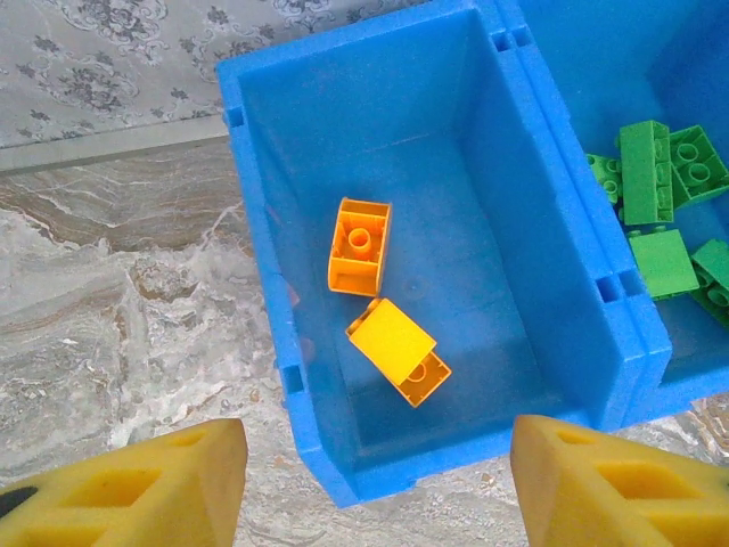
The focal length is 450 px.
Imagine someone sliding the orange-yellow lego @ (358, 253) over to the green brick @ (644, 141). Right or left, in the image?
Answer: right
Moving the blue tray @ (411, 108) toward the green brick @ (644, 141): is that a move to the left or to the right in this view?
Answer: right
Gripper should approach the blue tray @ (411, 108). Up or down in the image?
Answer: up
Say whether the orange-yellow lego @ (358, 253) appears up or down from the green brick @ (644, 141) in the image.
Answer: down
